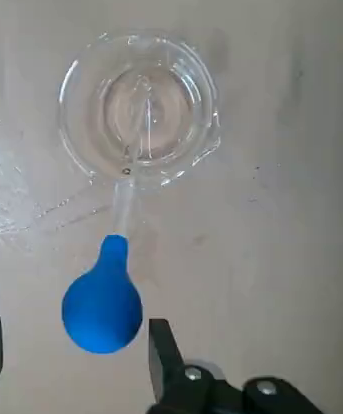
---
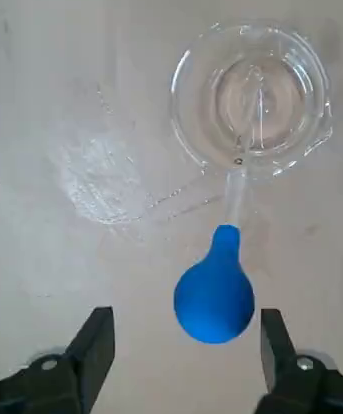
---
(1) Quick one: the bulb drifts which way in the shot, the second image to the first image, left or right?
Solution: left
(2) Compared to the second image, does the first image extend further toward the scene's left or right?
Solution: right
